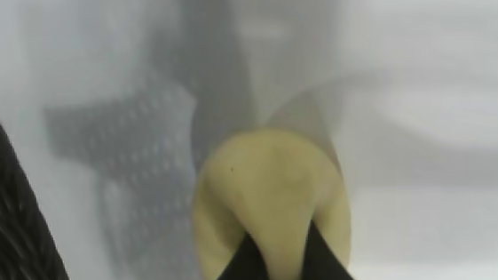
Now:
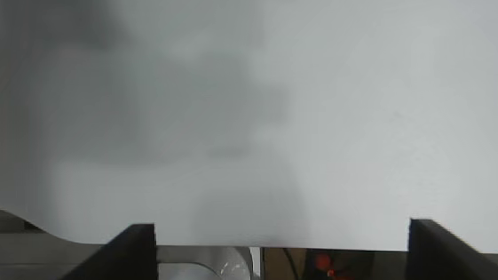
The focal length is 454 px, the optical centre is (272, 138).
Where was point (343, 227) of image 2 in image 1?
out of view
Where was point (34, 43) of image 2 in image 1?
out of view
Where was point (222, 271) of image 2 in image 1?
out of view
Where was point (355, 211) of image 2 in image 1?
out of view
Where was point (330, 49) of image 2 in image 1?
out of view
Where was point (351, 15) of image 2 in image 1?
out of view
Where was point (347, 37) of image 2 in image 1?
out of view
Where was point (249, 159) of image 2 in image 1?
out of view
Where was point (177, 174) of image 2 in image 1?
out of view
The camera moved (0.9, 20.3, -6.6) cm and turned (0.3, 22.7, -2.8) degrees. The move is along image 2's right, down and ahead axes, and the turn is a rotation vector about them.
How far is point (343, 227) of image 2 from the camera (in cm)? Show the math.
Same point in image 1: out of view, so can't triangulate
Depth ~ 28.3 cm
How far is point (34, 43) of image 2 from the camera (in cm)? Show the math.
Same point in image 1: out of view, so can't triangulate
Depth ~ 25.8 cm
